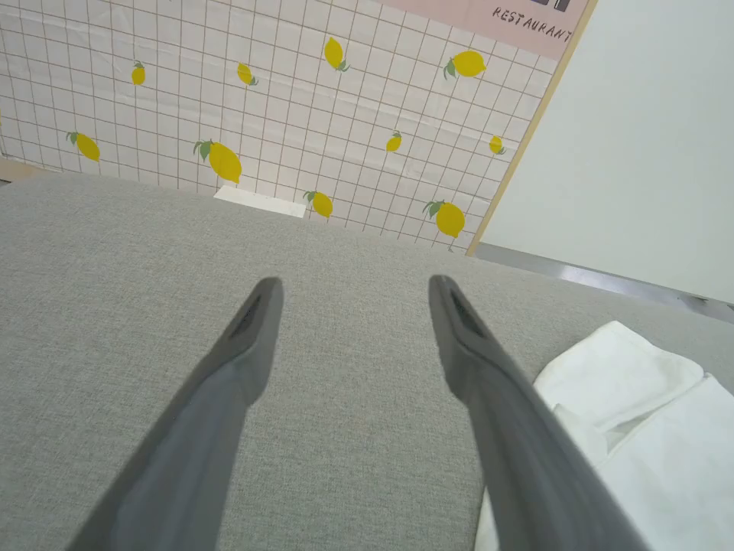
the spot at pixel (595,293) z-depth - 512 mm
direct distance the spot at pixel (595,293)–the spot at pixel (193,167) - 890 mm
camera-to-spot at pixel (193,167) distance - 901 mm
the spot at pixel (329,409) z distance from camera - 237 mm
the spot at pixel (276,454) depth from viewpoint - 206 mm
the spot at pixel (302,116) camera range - 840 mm
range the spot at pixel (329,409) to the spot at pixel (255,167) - 799 mm
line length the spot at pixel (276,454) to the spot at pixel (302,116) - 794 mm
